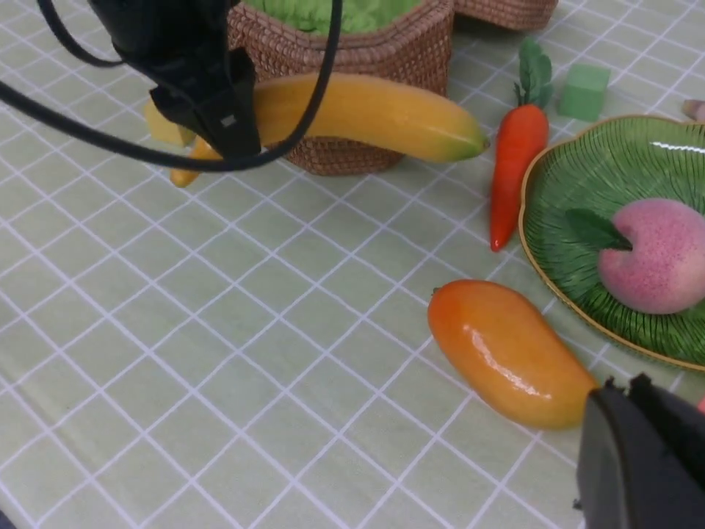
(1) The surface at <183, 25>: more than 49 centimeters from the lens or not?
1: Yes
2: No
Solution: 2
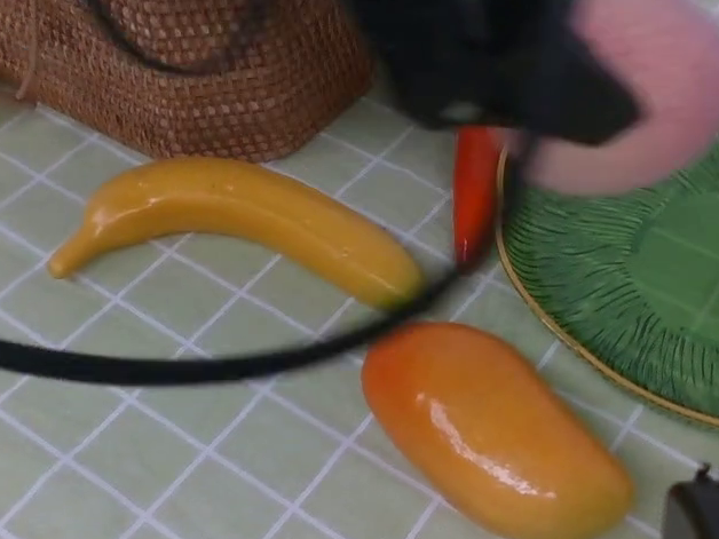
(2) The surface at <253, 415>: more than 60 centimeters from the lens or not?
1: No
2: Yes
Solution: 1
